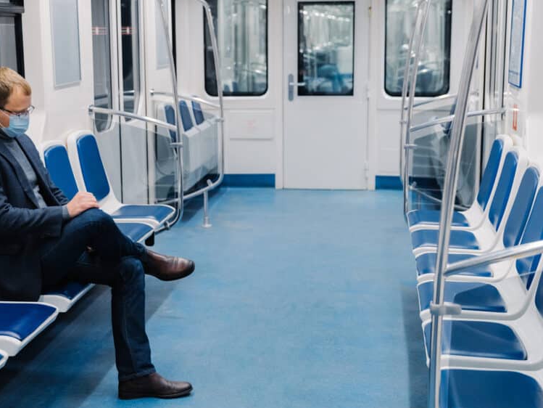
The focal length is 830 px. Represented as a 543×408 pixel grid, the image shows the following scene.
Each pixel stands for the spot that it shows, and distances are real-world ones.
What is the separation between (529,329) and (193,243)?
421cm

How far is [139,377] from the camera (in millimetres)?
3566

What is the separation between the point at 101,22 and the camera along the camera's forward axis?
6.25m

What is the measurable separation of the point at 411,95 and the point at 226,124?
366cm

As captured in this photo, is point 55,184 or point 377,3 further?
point 377,3

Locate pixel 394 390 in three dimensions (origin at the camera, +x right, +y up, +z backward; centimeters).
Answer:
(54, -82, -368)

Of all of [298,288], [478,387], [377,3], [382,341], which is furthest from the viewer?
[377,3]

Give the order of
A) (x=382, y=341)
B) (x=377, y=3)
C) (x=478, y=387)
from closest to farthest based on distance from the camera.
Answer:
(x=478, y=387) → (x=382, y=341) → (x=377, y=3)

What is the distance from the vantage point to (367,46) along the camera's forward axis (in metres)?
8.24

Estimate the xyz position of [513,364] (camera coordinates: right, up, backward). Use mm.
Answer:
(626, -415, -2170)

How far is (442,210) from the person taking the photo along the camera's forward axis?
7.62 feet

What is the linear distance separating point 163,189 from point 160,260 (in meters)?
1.58

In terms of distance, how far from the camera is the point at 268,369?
3927 mm

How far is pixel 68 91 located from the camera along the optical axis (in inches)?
209

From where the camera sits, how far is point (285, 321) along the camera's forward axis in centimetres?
457

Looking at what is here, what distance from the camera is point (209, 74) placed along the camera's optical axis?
8459 mm

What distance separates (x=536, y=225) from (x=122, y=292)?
5.77 feet

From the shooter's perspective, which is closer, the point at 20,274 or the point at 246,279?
the point at 20,274

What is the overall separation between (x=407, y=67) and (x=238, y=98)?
3165 mm

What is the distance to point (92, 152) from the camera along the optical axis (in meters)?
5.21

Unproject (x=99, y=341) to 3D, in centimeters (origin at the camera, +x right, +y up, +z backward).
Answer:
(-87, -70, -422)

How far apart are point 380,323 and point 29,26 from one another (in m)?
2.66

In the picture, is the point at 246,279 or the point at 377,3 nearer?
the point at 246,279
